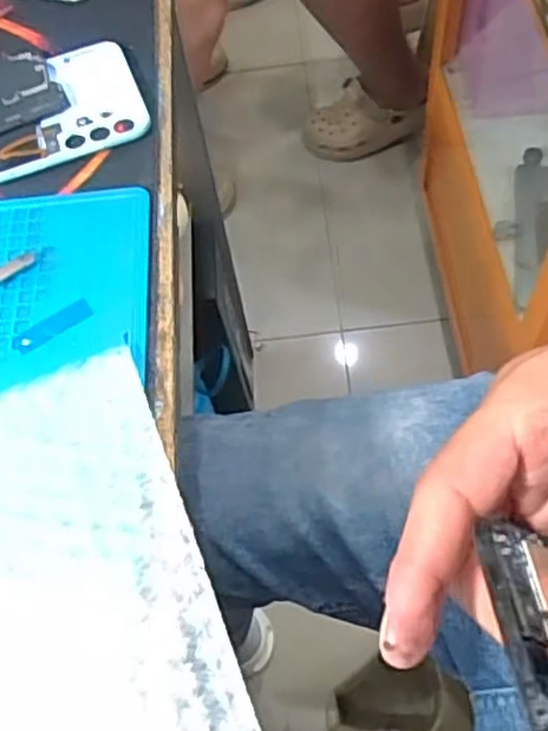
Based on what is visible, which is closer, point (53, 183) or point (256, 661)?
point (53, 183)

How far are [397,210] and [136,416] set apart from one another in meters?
0.986

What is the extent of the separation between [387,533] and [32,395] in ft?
0.756

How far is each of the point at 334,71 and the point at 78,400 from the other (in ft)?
4.097

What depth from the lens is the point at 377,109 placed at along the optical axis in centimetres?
120.0

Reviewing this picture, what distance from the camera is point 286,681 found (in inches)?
36.33

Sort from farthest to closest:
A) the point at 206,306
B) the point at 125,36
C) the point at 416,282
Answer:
1. the point at 416,282
2. the point at 206,306
3. the point at 125,36

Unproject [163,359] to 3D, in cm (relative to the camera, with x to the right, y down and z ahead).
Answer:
(-4.8, -0.3, 32.5)

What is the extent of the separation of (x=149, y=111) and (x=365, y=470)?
0.779 ft

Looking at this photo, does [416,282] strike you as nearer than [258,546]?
No

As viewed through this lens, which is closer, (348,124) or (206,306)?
(206,306)

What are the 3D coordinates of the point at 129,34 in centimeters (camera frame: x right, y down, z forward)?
(-8.1, -18.5, 40.7)

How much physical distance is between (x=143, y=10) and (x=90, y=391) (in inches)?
9.67

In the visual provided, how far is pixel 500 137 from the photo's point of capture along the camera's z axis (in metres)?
0.869

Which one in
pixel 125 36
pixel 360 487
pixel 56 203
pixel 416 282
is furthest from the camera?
pixel 416 282

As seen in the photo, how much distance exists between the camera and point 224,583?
1.581 feet

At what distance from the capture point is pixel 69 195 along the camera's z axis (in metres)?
0.362

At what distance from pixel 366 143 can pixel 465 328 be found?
371mm

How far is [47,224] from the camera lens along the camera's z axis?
0.356 meters

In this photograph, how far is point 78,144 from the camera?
37.6 centimetres

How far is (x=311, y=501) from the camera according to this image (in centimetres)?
45.1

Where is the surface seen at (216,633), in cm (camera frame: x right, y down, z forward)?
(-1.9, 9.0, 26.0)

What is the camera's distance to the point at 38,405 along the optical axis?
307 millimetres
